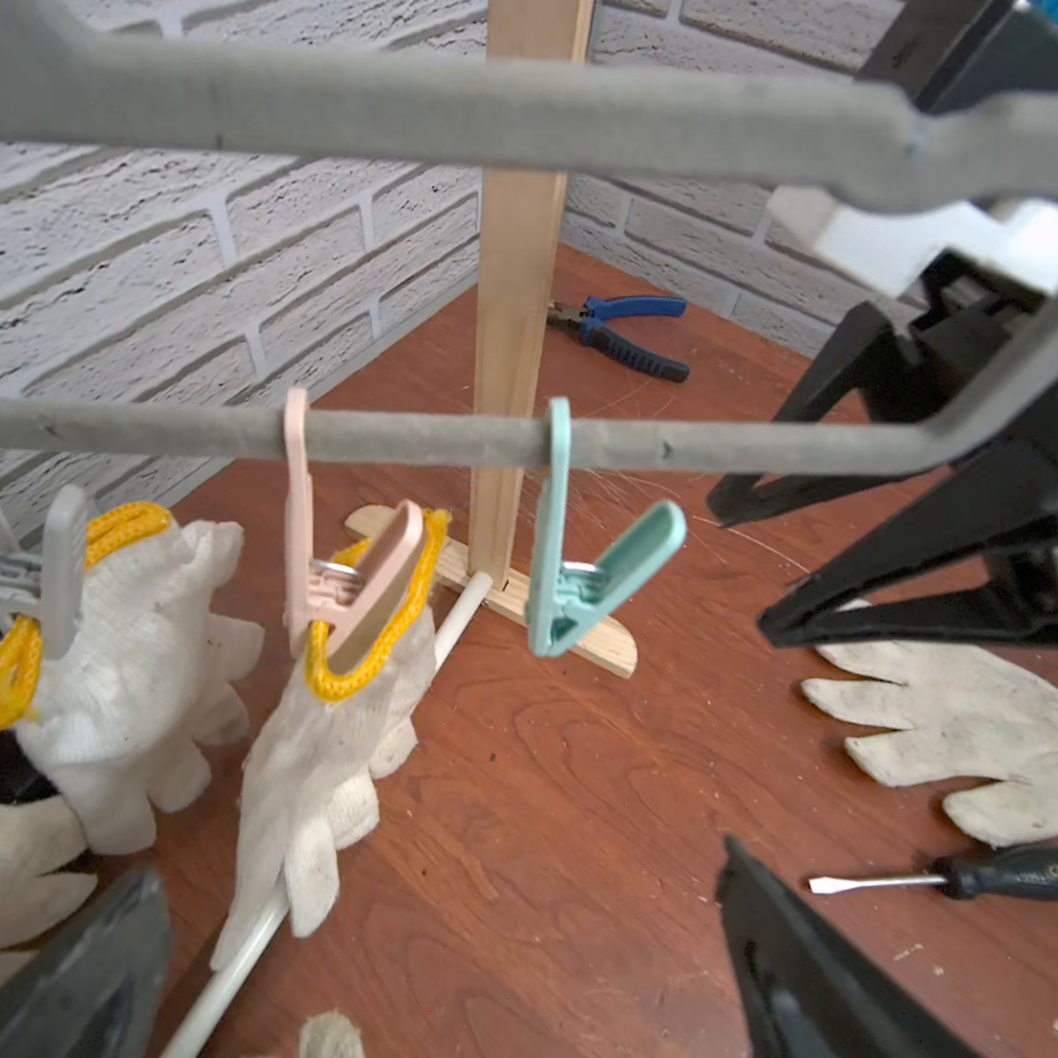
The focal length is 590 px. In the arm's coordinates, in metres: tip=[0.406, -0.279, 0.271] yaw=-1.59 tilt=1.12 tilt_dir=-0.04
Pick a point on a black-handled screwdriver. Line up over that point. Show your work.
Black-handled screwdriver: pixel (1036, 872)
Going straight down, the gripper lands at: (438, 982)
Error right in the image ≈ 0.324 m
Error up in the image ≈ 0.043 m
Image right, in the arm's axes = (cos(yaw), sin(yaw)) = (cos(-1.59), sin(-1.59)) = (-0.019, -1.000)
Image up, in the arm's axes = (-sin(yaw), cos(yaw)) = (1.000, -0.019)
Move = error right * image right + error up * image up = 0.324 * (-0.019, -1.000) + 0.043 * (1.000, -0.019) = (0.037, -0.325) m
Goal = tip + move = (0.406, -0.279) + (0.037, -0.325) = (0.443, -0.604) m
Length of the move = sqrt(0.037^2 + (-0.325)^2) = 0.327 m
Lined up to begin with (within 0.02 m)? 0.327 >= 0.02, so no
